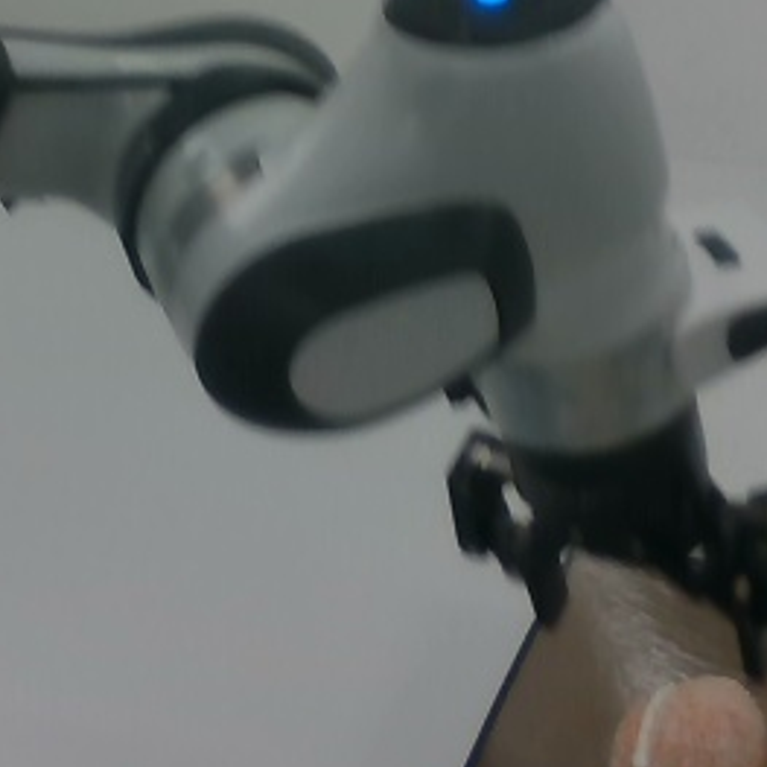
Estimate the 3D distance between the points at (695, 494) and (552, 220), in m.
0.169
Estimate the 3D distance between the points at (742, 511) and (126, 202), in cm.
26.8
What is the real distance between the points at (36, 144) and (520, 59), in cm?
18.1
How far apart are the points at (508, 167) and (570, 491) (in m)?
0.165
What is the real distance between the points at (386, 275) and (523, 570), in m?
0.264
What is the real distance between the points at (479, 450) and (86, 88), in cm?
24.2
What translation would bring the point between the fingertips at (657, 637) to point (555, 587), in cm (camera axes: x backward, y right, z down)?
-1.4, -4.2, -1.8
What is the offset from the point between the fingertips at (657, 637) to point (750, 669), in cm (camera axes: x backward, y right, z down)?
3.9, 2.9, 0.4
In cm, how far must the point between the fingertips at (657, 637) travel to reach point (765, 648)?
5.7
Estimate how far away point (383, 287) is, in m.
0.543
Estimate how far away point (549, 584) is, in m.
0.773
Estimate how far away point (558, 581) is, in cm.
78.1
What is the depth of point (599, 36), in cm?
54.6
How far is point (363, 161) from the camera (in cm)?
54.8
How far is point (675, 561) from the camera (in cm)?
69.4
